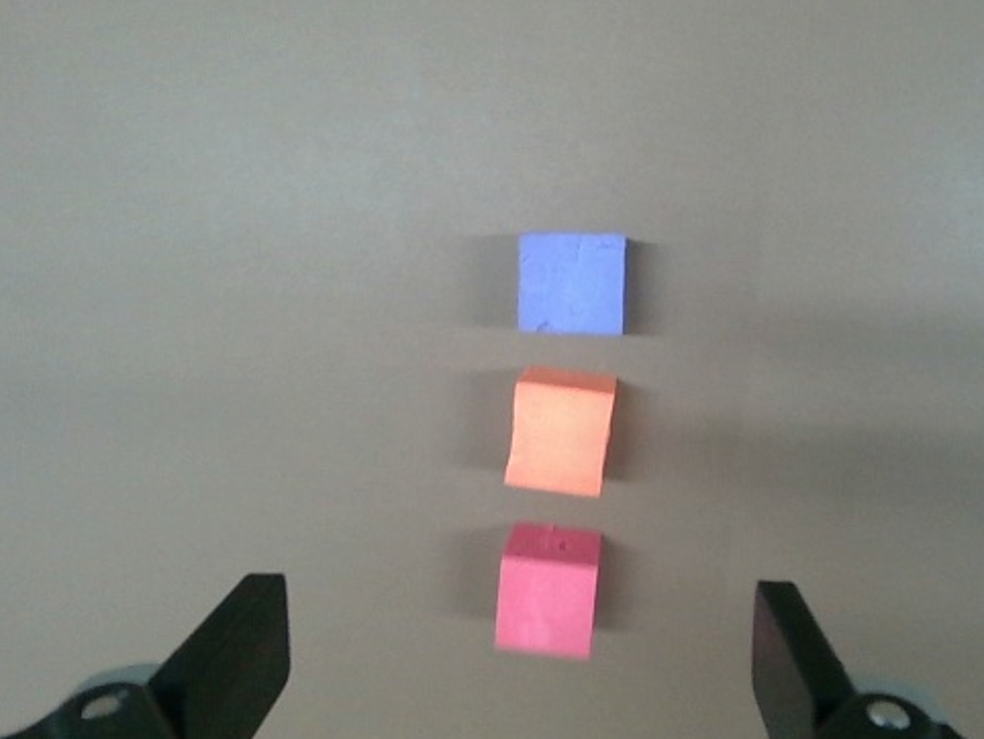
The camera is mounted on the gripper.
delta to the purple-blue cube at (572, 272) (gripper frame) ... Right: 0.010 m, up: 0.068 m, forward: 0.304 m.
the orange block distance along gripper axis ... 0.307 m.
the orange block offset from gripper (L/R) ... Right: 0.004 m.
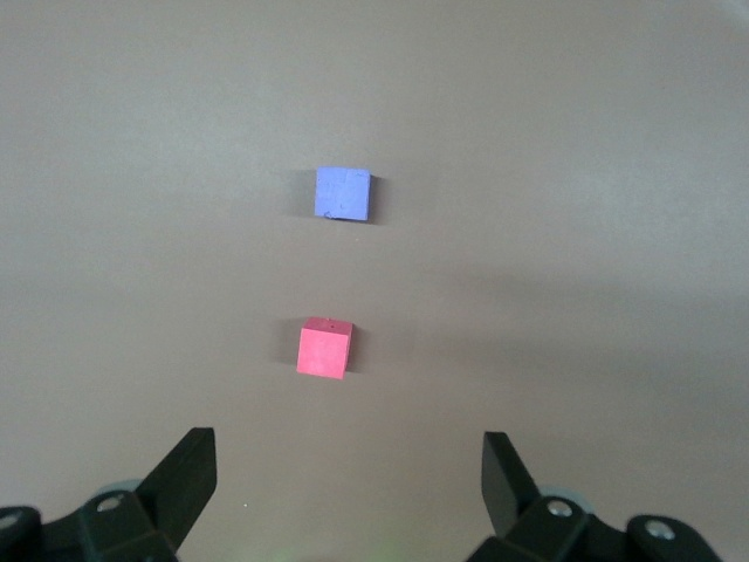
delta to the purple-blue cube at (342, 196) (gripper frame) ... Left: 0.033 m, up: 0.135 m, forward: 0.385 m.
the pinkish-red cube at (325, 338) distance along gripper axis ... 0.399 m.
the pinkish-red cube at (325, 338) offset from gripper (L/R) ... Left: 0.055 m.
